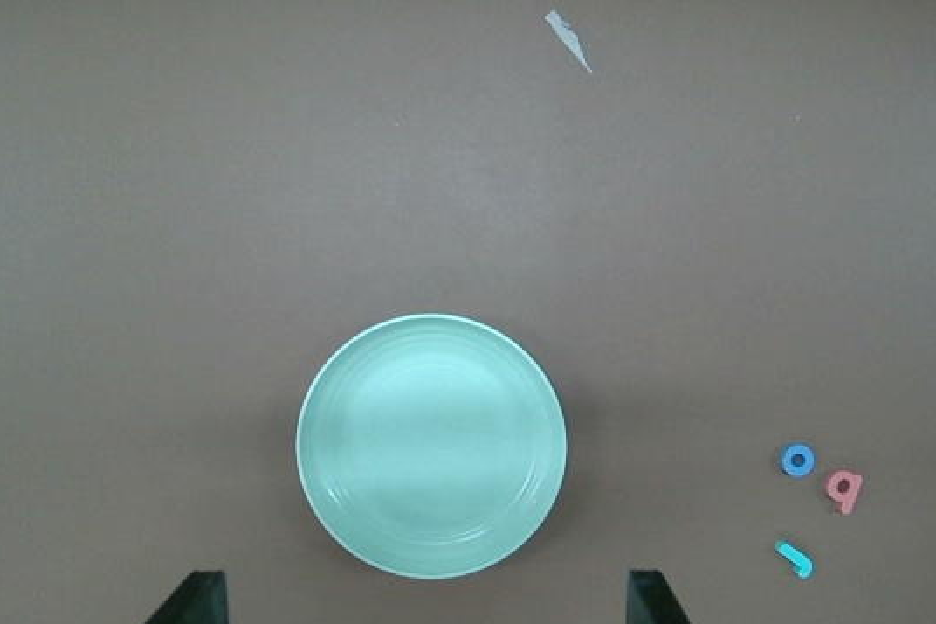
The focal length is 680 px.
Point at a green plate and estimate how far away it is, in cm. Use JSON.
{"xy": [433, 436], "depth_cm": 51.6}
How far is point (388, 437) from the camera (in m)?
0.516
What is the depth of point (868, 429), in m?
0.525
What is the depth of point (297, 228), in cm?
50.6
